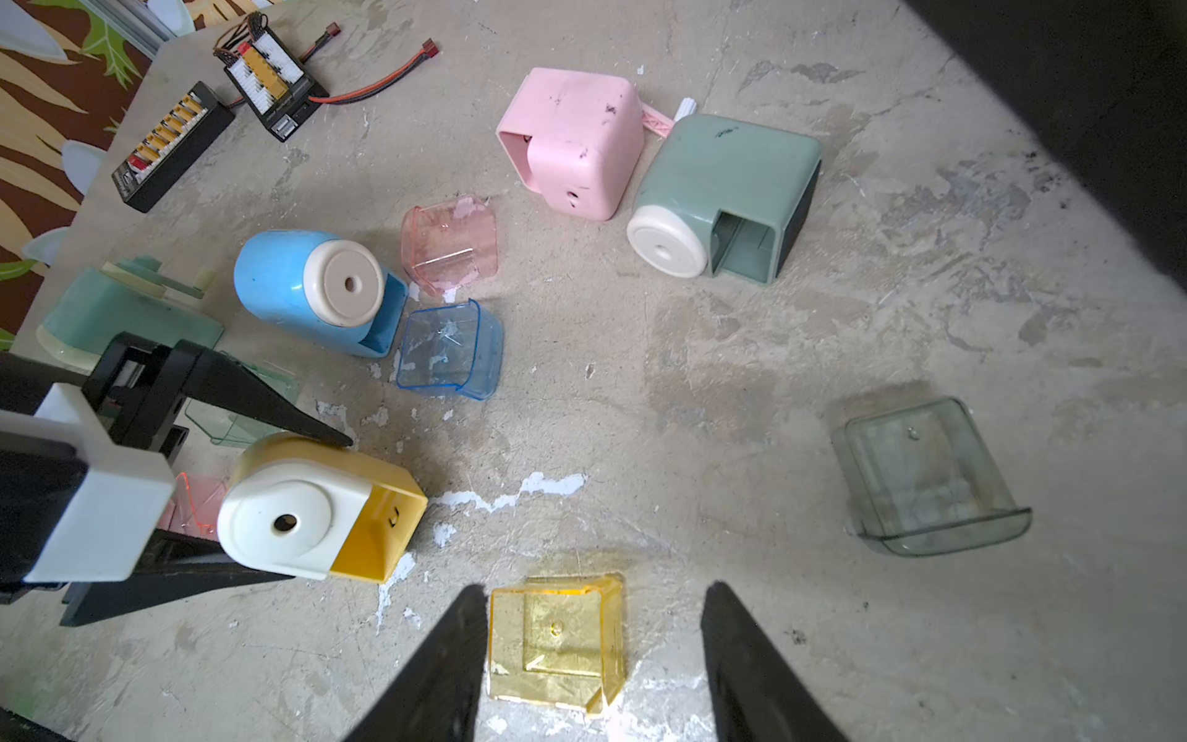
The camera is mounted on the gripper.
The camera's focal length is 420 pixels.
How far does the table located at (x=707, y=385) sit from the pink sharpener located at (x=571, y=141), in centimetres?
My estimate is 15.2 cm.
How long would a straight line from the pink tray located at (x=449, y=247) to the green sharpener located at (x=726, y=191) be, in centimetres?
Close to 21.1 cm.
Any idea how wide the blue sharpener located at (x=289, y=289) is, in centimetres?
Looks like 6.4 cm.
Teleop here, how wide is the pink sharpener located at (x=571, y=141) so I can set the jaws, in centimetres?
Around 8.8 cm across.
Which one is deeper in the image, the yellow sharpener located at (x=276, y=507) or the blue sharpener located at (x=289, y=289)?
The blue sharpener, I'd say.
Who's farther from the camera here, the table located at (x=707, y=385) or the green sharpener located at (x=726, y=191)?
the table
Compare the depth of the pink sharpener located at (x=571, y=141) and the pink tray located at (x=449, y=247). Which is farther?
That would be the pink tray.
